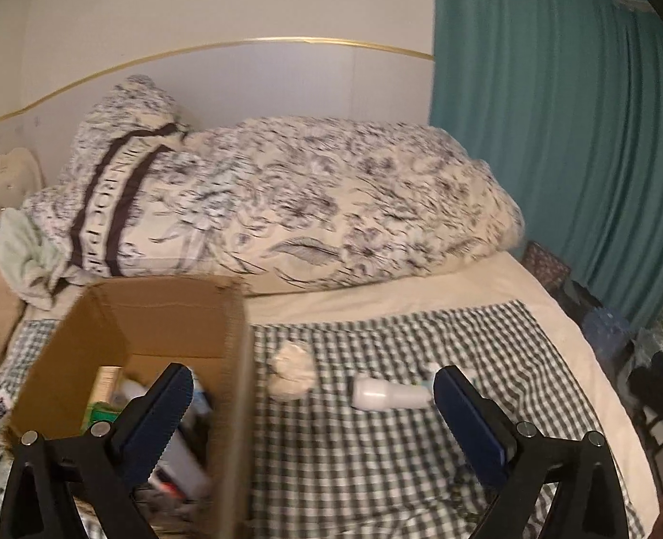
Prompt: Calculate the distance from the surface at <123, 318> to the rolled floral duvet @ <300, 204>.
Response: The distance is about 13.8 inches.

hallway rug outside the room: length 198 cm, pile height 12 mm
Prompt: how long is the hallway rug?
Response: The hallway rug is 198 cm long.

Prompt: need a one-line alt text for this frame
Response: A gripper reaches over a bed with a cardboard box, a checked cloth and floral bedding against the headboard.

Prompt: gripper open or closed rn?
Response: Open, fingers spread apart

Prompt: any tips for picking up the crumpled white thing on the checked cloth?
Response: Pinch it gently from above and lift it straight up so the cloth doesn't come with it.

